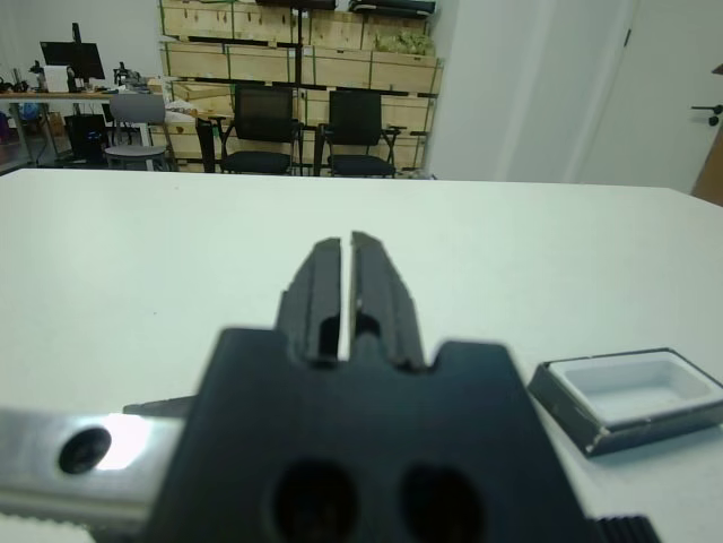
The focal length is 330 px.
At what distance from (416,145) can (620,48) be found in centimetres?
141.2

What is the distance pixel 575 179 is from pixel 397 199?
2.640 m

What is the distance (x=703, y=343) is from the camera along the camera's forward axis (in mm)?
254

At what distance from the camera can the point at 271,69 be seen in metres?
2.586

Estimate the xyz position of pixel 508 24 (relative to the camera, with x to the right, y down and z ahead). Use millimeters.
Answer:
(1080, -1606, 2128)

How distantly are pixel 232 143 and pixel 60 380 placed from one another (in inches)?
96.84

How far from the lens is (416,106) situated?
2495mm

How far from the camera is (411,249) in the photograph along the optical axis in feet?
1.219

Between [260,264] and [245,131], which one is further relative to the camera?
[245,131]

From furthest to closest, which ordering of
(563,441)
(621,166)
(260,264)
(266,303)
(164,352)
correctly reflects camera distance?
(621,166) > (260,264) > (266,303) > (164,352) > (563,441)

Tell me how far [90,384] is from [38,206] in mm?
365

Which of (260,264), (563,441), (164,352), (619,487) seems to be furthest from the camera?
(260,264)

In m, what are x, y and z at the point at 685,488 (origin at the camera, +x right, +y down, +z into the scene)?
(0.166, 0.104, 0.152)

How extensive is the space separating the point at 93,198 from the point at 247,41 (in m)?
2.704

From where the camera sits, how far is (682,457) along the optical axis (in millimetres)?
167

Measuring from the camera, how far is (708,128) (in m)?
1.633

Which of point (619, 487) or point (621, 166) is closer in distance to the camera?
point (619, 487)

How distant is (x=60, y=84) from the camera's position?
7.877 feet

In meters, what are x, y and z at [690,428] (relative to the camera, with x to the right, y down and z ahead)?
(0.194, 0.086, 0.177)

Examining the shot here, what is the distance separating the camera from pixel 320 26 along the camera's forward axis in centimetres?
245.4

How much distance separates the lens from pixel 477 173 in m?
2.567

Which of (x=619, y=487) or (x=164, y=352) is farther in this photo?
(x=164, y=352)

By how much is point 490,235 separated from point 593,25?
2.662m
